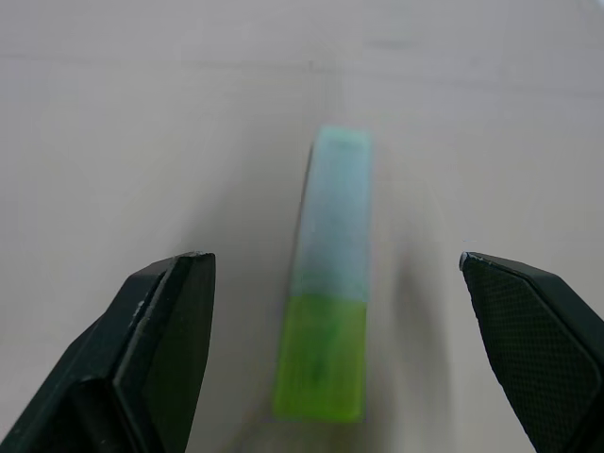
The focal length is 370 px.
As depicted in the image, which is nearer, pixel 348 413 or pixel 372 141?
pixel 348 413

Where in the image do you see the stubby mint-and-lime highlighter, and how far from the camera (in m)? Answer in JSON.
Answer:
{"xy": [331, 326], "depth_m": 0.117}

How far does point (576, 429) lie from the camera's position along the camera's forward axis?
0.197 ft

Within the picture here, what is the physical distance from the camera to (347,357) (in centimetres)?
11.3

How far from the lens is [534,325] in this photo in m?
0.07

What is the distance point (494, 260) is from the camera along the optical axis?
9.0 centimetres

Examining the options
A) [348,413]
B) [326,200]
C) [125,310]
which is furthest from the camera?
[326,200]

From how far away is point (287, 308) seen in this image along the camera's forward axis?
0.12 metres

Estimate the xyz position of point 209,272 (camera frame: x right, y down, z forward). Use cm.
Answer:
(-2.2, 1.1, 9.2)

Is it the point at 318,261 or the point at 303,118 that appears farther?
the point at 303,118

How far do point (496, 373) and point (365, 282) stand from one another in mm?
51

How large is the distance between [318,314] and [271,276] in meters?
0.02

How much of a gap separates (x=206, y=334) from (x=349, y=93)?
146 mm

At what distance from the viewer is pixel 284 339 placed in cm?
11.4

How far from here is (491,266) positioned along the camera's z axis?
0.09 m

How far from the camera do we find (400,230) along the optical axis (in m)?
0.14

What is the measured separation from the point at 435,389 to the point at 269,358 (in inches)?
2.02

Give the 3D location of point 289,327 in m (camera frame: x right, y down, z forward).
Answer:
(-0.003, 0.032, 0.116)
